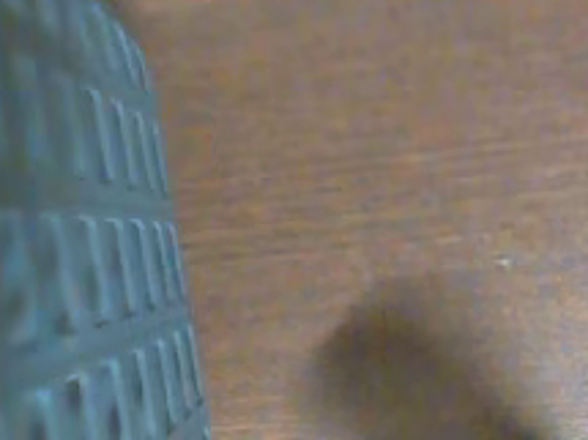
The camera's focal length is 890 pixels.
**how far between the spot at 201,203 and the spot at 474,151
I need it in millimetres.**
106 millimeters

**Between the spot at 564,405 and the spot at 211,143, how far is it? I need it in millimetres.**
163 millimeters

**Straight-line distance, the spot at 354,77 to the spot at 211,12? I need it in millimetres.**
63 millimeters

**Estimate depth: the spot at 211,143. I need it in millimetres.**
352 millimeters

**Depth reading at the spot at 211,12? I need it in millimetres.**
352 millimeters

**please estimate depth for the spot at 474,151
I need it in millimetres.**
335 millimeters

